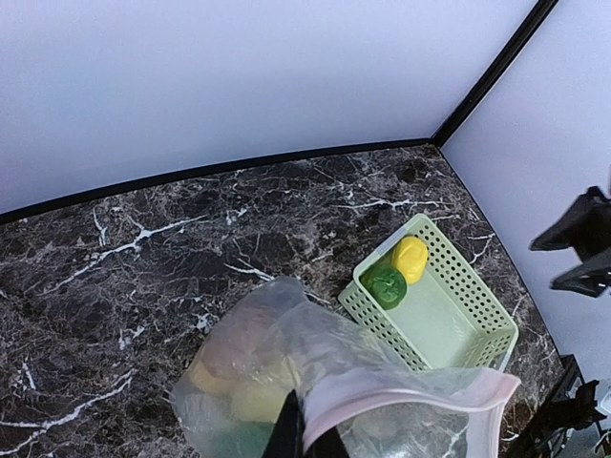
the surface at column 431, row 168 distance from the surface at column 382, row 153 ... 14 cm
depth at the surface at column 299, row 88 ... 51 cm
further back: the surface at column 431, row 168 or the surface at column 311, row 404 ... The surface at column 431, row 168
